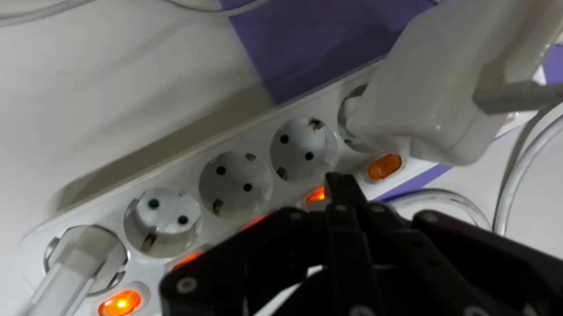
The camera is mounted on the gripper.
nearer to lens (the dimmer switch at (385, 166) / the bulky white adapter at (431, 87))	The bulky white adapter
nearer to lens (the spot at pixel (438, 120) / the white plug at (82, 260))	The spot at pixel (438, 120)
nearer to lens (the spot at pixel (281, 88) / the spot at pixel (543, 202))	The spot at pixel (281, 88)
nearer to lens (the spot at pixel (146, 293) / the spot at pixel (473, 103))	The spot at pixel (473, 103)
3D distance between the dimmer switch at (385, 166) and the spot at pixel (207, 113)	114mm
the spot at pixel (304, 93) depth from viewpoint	211mm
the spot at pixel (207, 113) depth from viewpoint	204mm
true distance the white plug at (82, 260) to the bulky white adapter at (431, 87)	167mm
